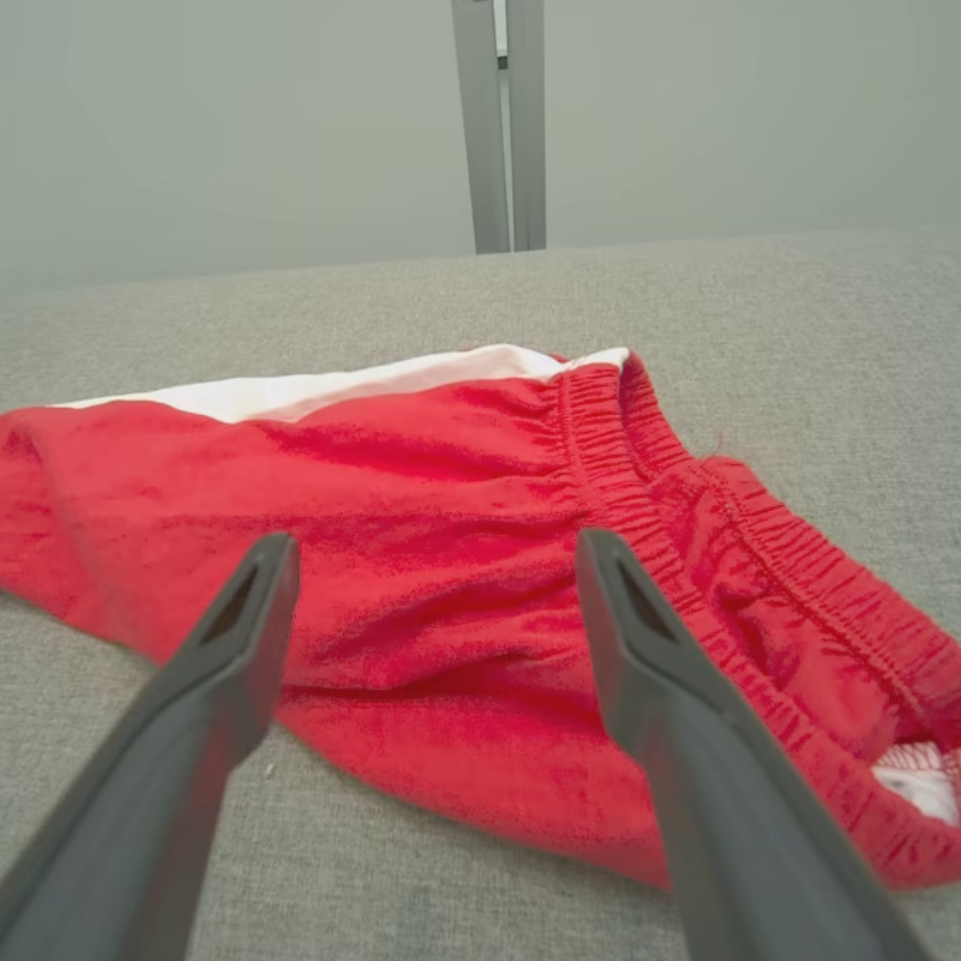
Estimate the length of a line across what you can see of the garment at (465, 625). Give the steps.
True size ≈ 13.8 cm
Edges: (400, 796), (567, 363)
Size in pixels = √((567 - 400)² + (796 - 363)²) = 464 px
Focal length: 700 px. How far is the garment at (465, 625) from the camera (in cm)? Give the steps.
Distance from the camera = focal length × true size / size in pixels = 700 × 13.8 / 464 = 20.8 cm
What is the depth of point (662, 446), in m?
0.202
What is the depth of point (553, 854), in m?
0.168
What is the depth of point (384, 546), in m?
0.186
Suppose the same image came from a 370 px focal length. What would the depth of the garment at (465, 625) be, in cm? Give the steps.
Distance from the camera = focal length × true size / size in pixels = 370 × 13.8 / 464 = 11.0 cm
